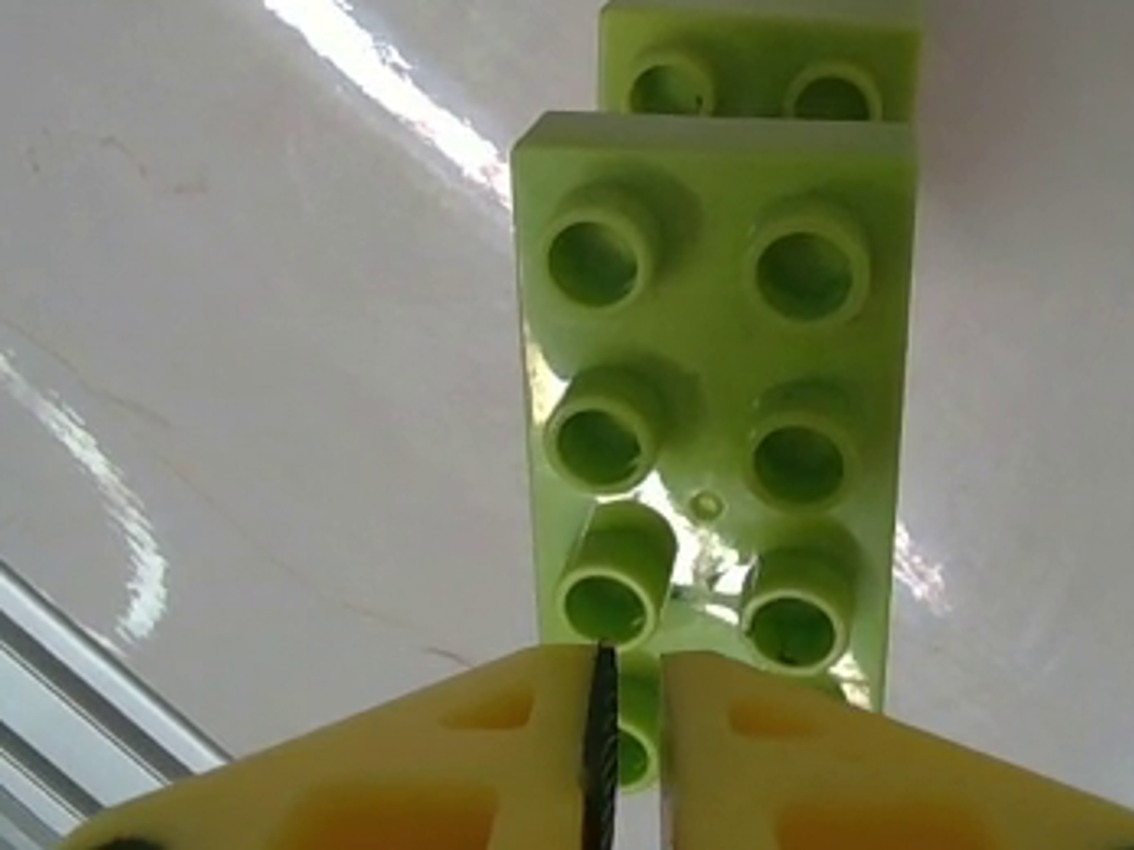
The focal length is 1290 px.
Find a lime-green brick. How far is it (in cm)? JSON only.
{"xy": [710, 31], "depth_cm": 12.5}
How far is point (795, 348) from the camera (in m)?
0.102
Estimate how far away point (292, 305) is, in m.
0.242
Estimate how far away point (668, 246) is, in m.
0.100
